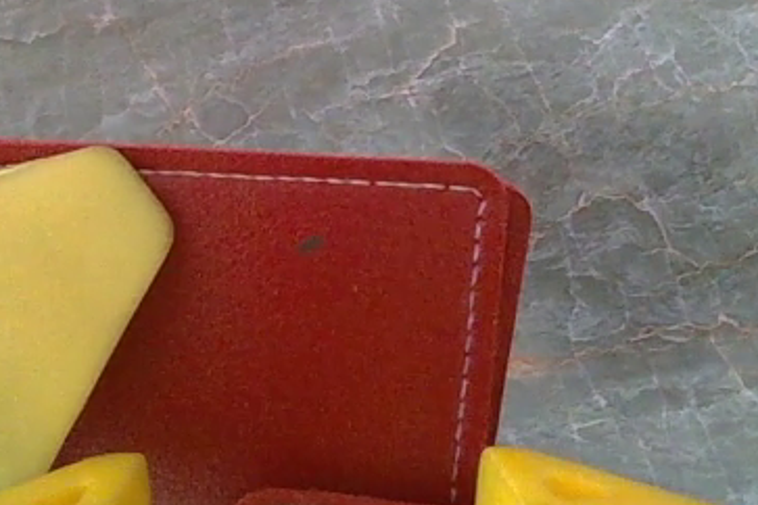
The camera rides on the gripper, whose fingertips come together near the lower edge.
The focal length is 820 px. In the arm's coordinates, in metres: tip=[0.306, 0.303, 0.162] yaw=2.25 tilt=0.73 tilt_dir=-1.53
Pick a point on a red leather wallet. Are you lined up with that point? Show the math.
Red leather wallet: at (322, 291)
Spot straight below the gripper: (361, 455)
Error right in the image ≈ -0.005 m
Error up in the image ≈ 0.021 m
Image right, in the arm's axes = (cos(yaw), sin(yaw)) = (cos(2.25), sin(2.25)) = (-0.628, 0.778)
Image up, in the arm's axes = (-sin(yaw), cos(yaw)) = (-0.778, -0.628)
Move = error right * image right + error up * image up = -0.005 * (-0.628, 0.778) + 0.021 * (-0.778, -0.628) = (-0.013, -0.017) m
Goal = tip + move = (0.306, 0.303) + (-0.013, -0.017) = (0.293, 0.286) m
Distance to move = sqrt((-0.013)^2 + (-0.017)^2) = 0.021 m
Lined up (within 0.02 m)? 0.021 >= 0.02, so no
